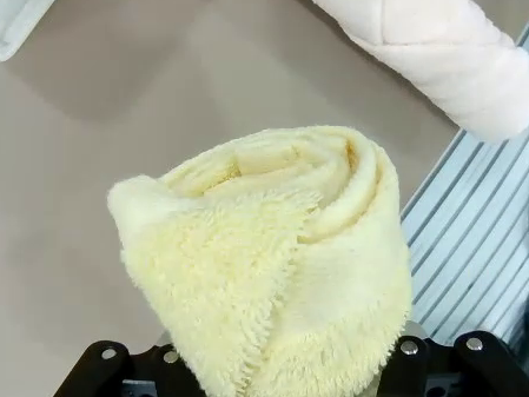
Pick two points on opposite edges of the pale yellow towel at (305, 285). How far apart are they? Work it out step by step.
True span ≈ 6.5 cm
Opposite edges: (160, 321), (410, 260)
Span in pixels = √((410 - 160)² + (321 - 260)²) = 257 px
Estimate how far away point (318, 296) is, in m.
0.094
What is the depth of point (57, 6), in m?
0.261
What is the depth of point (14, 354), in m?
0.285
